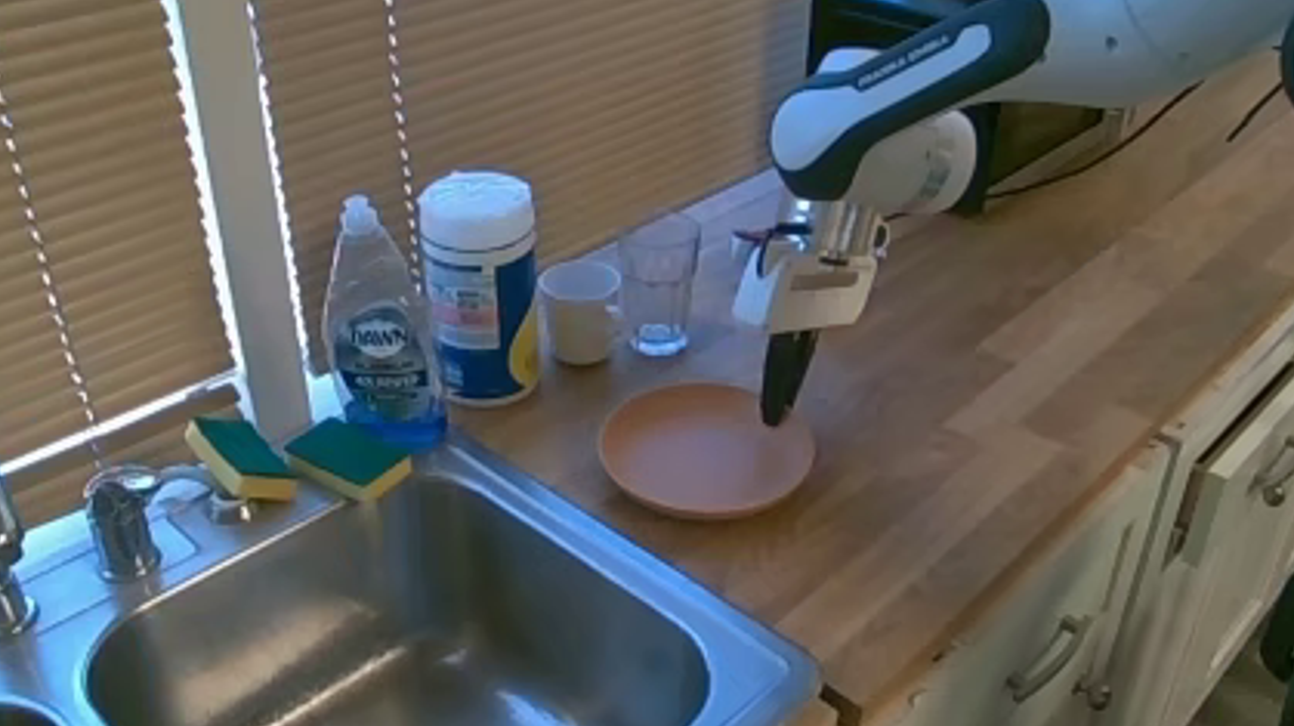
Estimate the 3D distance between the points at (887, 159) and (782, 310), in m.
0.175
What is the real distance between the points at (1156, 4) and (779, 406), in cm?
49.6
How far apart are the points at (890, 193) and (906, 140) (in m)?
0.044
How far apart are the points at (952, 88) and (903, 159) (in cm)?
11.2
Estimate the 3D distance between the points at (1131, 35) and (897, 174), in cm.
21.8
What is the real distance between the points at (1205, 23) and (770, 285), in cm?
39.8
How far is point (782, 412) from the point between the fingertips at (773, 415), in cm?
1.5
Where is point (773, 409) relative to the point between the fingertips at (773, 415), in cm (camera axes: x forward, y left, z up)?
-1.6, 0.2, 0.7
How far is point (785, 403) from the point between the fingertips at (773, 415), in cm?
2.1
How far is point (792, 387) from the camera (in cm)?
116.6
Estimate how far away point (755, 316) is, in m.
1.066
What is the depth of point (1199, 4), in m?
0.765
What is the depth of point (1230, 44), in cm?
77.7
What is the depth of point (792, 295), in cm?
108.8
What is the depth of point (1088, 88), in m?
0.842
